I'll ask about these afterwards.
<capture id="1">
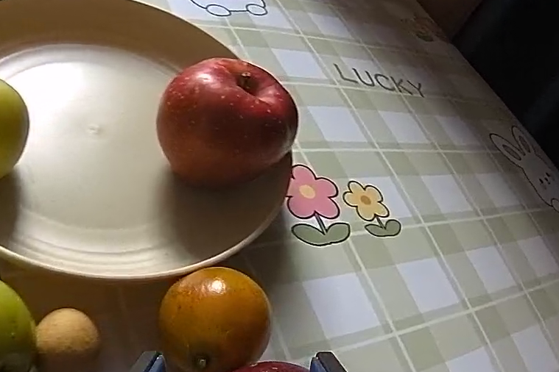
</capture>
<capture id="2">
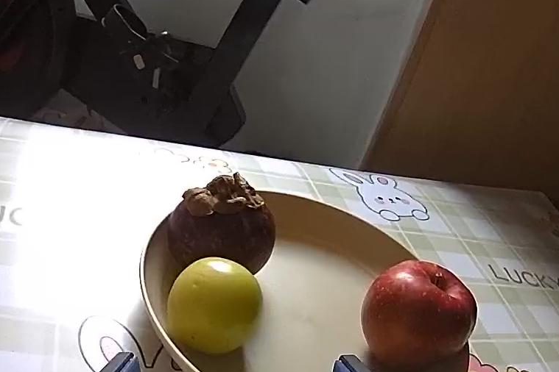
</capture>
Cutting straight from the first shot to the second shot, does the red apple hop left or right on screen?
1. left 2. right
2
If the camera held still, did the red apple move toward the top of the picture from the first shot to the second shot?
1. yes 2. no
2
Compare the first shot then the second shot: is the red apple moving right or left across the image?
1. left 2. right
2
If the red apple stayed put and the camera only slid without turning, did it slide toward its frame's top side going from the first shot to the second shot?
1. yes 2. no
1
